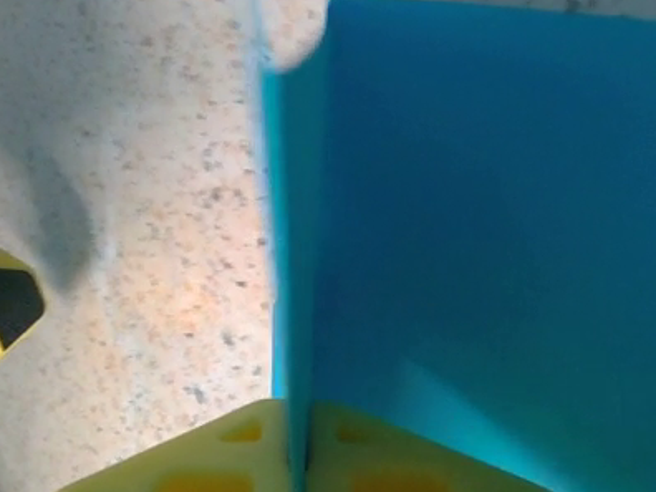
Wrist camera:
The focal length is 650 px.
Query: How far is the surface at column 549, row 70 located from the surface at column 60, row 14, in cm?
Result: About 17.5 cm
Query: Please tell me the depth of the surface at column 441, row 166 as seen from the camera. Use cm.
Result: About 9.4 cm
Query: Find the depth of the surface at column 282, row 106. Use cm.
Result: About 12.2 cm
